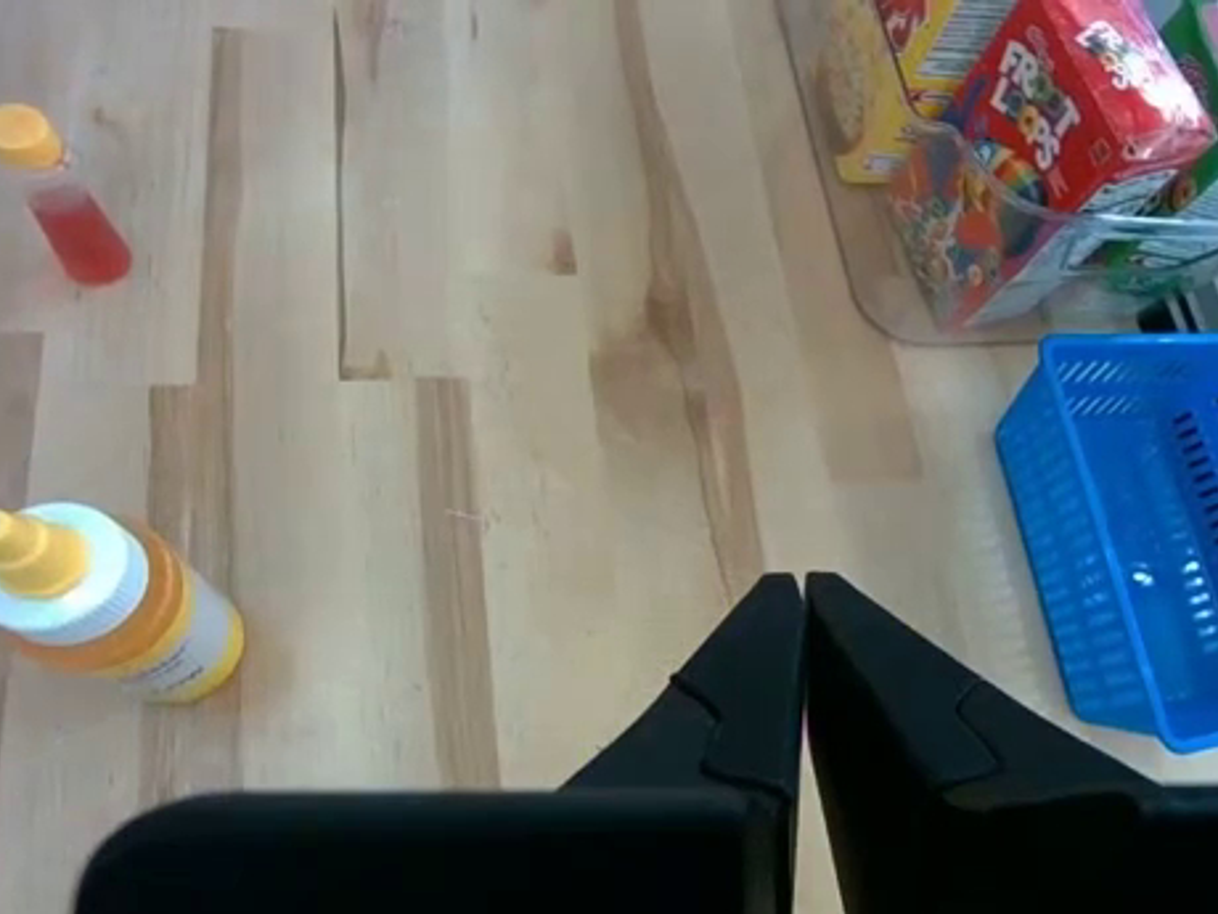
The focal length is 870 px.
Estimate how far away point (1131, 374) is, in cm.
35.6
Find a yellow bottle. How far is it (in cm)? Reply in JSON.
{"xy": [93, 608], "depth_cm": 17.5}
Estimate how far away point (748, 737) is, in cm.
6.5
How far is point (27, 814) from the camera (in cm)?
23.3
